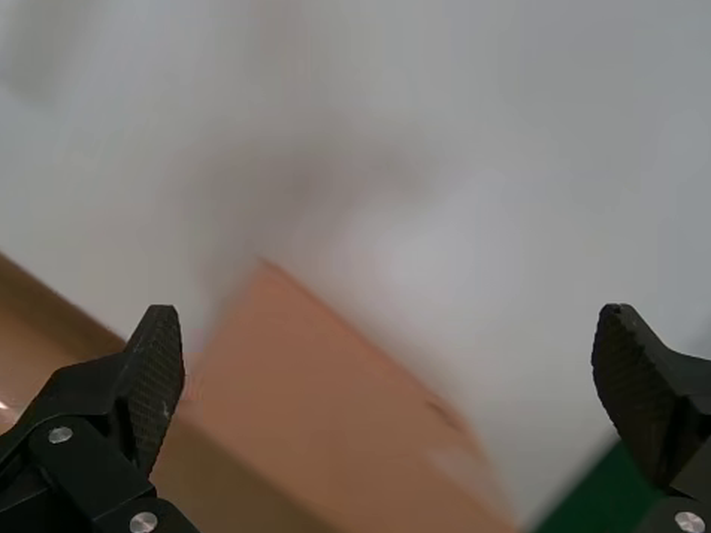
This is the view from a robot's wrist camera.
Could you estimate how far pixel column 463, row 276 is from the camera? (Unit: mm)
448 mm

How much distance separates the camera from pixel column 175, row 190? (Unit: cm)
40.0 cm

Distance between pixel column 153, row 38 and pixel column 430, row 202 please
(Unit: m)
0.196 m

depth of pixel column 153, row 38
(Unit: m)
0.374 m

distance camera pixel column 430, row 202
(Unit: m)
0.428 m

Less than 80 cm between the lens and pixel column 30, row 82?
yes

